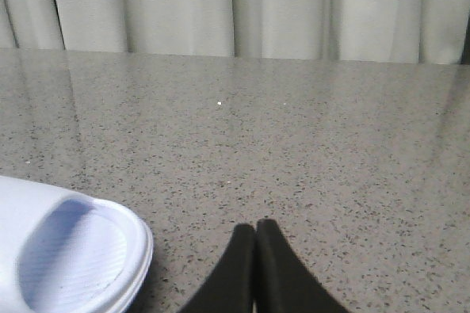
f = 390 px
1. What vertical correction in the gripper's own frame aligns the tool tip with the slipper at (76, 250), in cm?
down by 5 cm
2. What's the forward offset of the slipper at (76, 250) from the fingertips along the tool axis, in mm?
72 mm
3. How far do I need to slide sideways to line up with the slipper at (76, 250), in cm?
left by 9 cm
